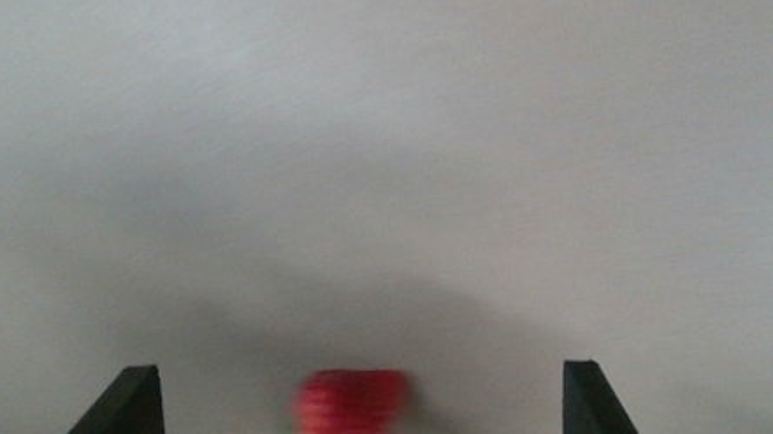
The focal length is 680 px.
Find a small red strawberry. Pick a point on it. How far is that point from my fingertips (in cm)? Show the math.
Where the fingertips would meet: pixel (363, 375), depth ≈ 16.4 cm
Small red strawberry: pixel (343, 410), depth ≈ 20.2 cm
Ahead = object depth − fingertip depth = 20.2 − 16.4 = 3.8 cm
Right of the fingertips ≈ -0.9 cm
Down from the fingertips ≈ 2.5 cm
Total distance = √(ahead² + right² + down²) = √(3.8² + (-0.9)² + 2.5²) = 4.6 cm
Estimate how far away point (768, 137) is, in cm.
20.1
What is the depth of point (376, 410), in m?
0.21
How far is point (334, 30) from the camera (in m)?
0.24
